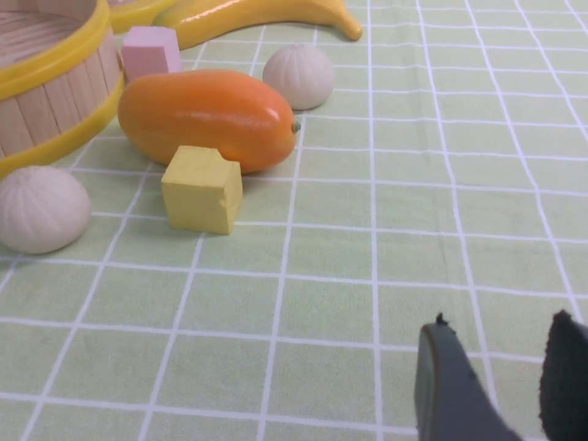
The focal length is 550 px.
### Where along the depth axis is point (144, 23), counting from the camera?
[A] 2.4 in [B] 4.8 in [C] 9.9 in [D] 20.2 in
D

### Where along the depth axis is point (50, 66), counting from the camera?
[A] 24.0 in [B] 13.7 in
B

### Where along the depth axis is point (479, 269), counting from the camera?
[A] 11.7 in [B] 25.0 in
A

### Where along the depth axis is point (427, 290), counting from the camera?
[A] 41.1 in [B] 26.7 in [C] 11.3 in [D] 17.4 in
C

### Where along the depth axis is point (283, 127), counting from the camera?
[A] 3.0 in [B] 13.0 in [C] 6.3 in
B

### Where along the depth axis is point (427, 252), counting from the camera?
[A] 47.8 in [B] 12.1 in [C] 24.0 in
B

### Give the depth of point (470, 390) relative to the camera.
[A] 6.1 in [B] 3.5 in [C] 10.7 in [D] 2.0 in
B

